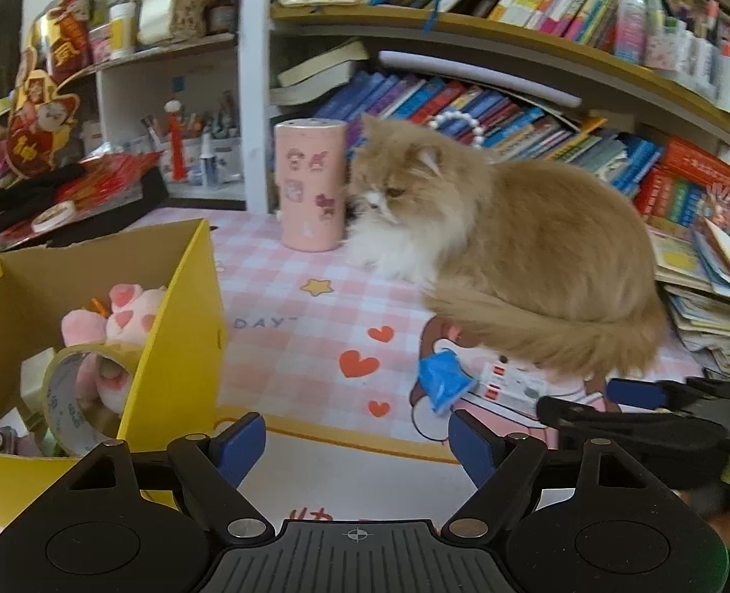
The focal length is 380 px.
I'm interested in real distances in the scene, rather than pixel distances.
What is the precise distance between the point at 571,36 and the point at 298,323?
569 millimetres

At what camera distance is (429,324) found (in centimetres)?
37.2

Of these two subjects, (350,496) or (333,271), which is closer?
(350,496)

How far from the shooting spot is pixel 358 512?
208 mm

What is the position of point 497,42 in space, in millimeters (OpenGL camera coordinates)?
(196, 382, -446)

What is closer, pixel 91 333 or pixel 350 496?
pixel 350 496

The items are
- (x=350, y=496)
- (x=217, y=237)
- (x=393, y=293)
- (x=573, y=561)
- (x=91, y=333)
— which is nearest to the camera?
(x=573, y=561)

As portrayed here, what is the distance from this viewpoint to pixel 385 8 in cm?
40.6

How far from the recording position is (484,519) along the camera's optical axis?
5.9 centimetres

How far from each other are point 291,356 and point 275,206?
346 millimetres

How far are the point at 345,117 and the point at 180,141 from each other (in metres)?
0.276

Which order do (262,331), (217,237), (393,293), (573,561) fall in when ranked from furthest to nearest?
(217,237) > (393,293) > (262,331) > (573,561)

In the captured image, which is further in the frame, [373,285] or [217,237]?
[217,237]

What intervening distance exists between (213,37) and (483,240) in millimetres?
556

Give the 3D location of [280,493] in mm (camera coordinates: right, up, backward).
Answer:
(-54, -126, -215)

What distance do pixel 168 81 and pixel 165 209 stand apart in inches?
17.78

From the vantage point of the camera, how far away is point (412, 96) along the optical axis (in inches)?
20.67

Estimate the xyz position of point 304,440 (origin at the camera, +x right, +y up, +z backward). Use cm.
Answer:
(-4.3, -10.1, -25.2)

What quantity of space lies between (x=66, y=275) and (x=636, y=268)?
1.804ft

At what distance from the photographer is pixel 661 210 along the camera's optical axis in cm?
54.8

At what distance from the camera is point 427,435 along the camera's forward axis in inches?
10.32

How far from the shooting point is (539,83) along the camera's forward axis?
1.498 feet

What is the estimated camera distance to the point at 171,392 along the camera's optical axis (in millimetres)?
171
